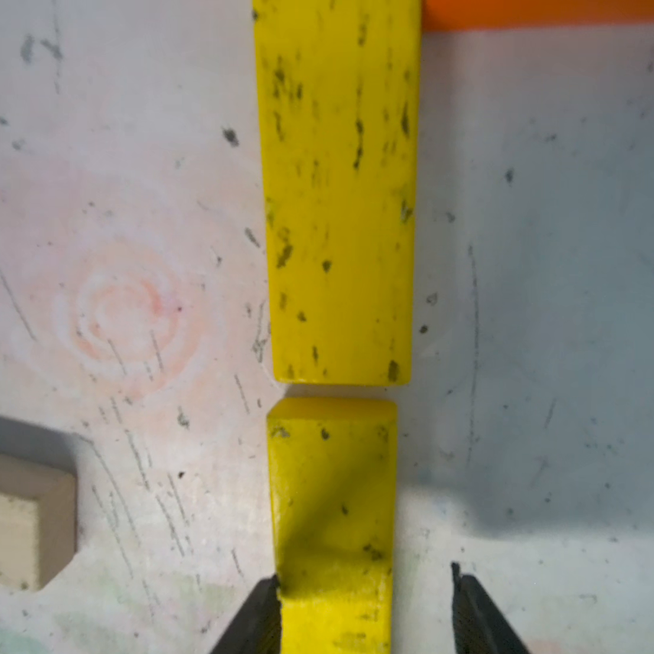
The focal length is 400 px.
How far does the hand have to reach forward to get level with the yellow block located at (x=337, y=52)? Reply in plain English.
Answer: Depth-wise, along the approach, the yellow block located at (x=337, y=52) lies in front of the fingers by 2.3 centimeters.
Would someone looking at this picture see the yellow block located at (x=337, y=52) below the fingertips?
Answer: No.
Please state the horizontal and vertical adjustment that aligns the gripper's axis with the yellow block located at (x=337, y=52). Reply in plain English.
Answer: To center the yellow block located at (x=337, y=52) on the tool axis, the gripper moves 0.4 centimeters to the left and 10.2 centimeters up.
